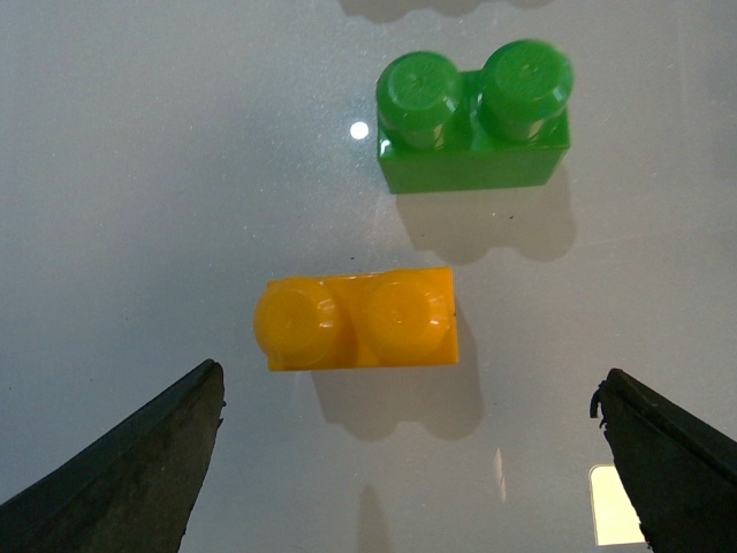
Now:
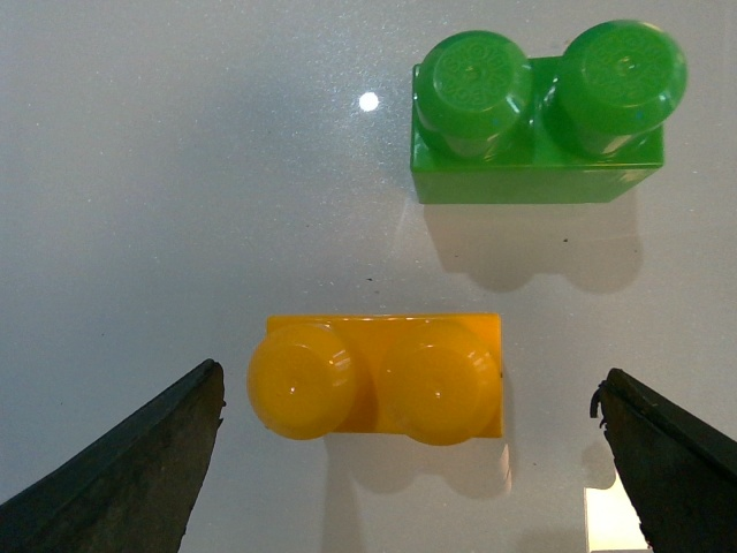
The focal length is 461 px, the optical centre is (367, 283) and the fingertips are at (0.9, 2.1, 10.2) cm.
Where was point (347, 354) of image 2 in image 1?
[332, 302]
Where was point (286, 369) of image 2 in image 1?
[283, 309]
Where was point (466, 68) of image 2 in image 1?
[412, 78]
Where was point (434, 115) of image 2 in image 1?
[392, 116]
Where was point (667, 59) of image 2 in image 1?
[556, 65]
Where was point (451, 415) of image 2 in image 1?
[411, 333]
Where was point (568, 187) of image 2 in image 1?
[505, 170]
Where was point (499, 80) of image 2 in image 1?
[435, 85]
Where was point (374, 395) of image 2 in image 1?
[355, 337]
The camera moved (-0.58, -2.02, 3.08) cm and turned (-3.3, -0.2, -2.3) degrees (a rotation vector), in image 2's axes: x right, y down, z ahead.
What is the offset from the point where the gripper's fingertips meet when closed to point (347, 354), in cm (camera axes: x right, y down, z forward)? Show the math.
In image 1: (332, 302)
Lens distortion: small
Corrected for the turn = (332, 302) rotated by (3.3, 0.2, 2.3) degrees = (333, 274)
Disparity in y = 274 - 354 = -80 px
Pixels from centre = 274 - 283 = -9 px
Depth = (focal length * move down - pixels from centre * move ahead) / disparity = (461 * (-2.02) - (-9) * 3.08) / (-80) = (-931.22 - (-27.72)) / (-80) = -903.5 / (-80) = 11.3 cm
Right of the camera = (x - centre x) * depth / focal length = (347 - 367) * 11.3 / 461 = -0.5 cm
Down from the camera = (y - centre y) * depth / focal length = (354 - 283) * 11.3 / 461 = 1.7 cm
Offset = (right, down, depth) - fingertips = (-0.5, 1.7, 11.3) - (0.9, 2.1, 10.2) = (-1.4, -0.4, 1.1) cm
Between the fingers? maybe
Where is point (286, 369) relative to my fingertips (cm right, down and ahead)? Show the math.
In image 1: (283, 309)
Lens distortion: small
Corrected for the turn = (283, 309) rotated by (3.3, 0.2, 2.3) degrees = (284, 279)
Disparity in y = 279 - 369 = -90 px
Pixels from centre = 279 - 283 = -4 px
Depth = (focal length * move down - pixels from centre * move ahead) / disparity = (461 * (-2.02) - (-4) * 3.08) / (-90) = (-931.22 - (-12.32)) / (-90) = -918.9 / (-90) = 10.2 cm
Right of the camera = (x - centre x) * depth / focal length = (286 - 367) * 10.2 / 461 = -1.8 cm
Down from the camera = (y - centre y) * depth / focal length = (369 - 283) * 10.2 / 461 = 1.9 cm
Offset = (right, down, depth) - fingertips = (-1.8, 1.9, 10.2) - (0.9, 2.1, 10.2) = (-2.7, -0.2, 0.0) cm
Between the fingers? maybe
